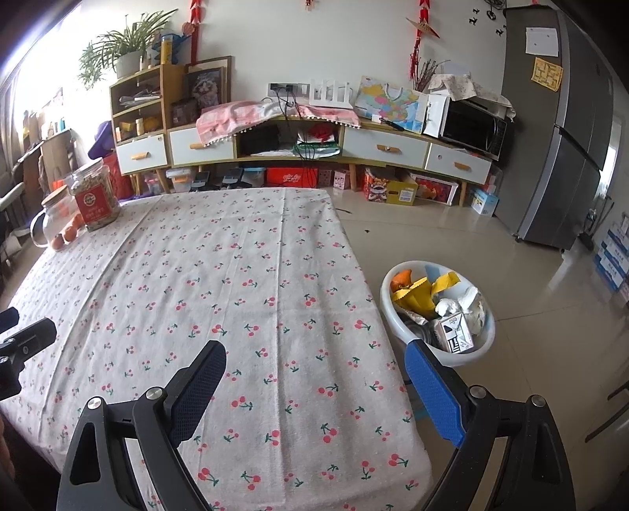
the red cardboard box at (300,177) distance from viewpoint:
1.251 m
